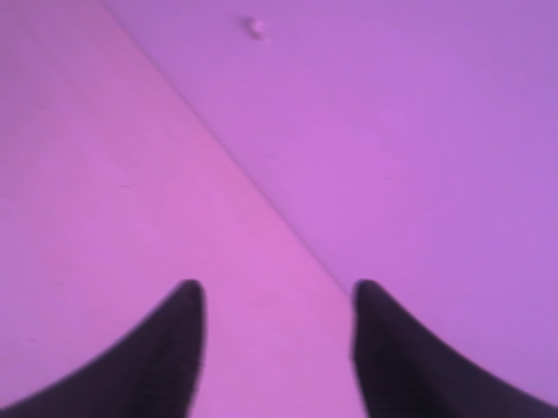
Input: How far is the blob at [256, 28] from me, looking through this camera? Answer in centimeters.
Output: From the lens, the blob at [256, 28] is about 37.7 centimetres away.
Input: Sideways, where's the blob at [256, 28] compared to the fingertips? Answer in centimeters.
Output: The off-center distance of the blob at [256, 28] from the gripper centerline is 1.4 centimetres left.
